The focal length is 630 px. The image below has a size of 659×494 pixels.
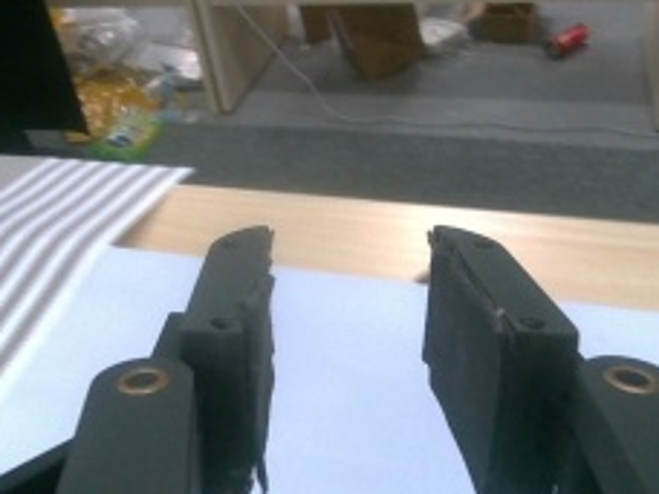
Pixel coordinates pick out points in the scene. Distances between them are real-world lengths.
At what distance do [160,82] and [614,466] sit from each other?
6.678 ft

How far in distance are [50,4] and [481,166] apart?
1328 mm

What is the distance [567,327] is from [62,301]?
37.5cm

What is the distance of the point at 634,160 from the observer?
151.9 centimetres

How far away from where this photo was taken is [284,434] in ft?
1.009

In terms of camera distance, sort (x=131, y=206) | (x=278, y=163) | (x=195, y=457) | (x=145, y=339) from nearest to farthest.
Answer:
(x=195, y=457) < (x=145, y=339) < (x=131, y=206) < (x=278, y=163)

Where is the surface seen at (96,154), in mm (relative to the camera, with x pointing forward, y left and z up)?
(1713, 650, 258)

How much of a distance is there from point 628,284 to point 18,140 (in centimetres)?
161.2

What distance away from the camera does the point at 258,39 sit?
1.994 meters

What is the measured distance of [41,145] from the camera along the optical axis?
5.789 ft

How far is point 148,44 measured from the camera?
2.158 meters

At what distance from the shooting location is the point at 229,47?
6.006 feet

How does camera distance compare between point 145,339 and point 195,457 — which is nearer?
point 195,457

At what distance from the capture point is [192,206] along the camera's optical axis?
1.594 ft

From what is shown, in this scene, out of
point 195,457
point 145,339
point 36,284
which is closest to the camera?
point 195,457

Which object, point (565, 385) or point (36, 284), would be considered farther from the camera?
point (36, 284)

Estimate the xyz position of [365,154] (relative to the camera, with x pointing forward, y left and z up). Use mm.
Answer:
(1646, -92, 242)

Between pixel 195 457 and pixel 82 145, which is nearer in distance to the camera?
pixel 195 457

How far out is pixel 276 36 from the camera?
7.008 feet

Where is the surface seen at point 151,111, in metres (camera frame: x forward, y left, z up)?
(1.872, 0.541, 0.412)

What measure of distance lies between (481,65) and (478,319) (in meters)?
1.999

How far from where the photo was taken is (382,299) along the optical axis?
1.202ft

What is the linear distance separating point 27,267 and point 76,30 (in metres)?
2.220
